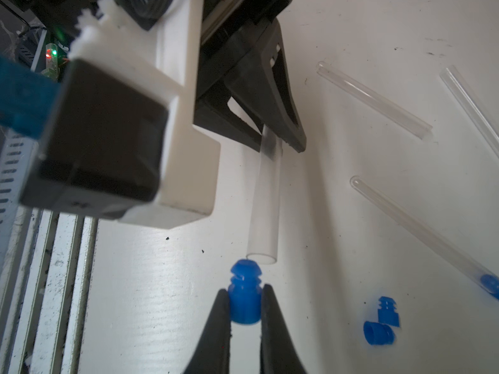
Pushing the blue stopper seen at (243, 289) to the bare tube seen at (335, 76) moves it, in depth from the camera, farther
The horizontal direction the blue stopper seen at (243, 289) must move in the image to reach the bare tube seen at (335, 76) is right.
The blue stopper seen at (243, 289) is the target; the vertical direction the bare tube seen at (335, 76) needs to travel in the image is down.
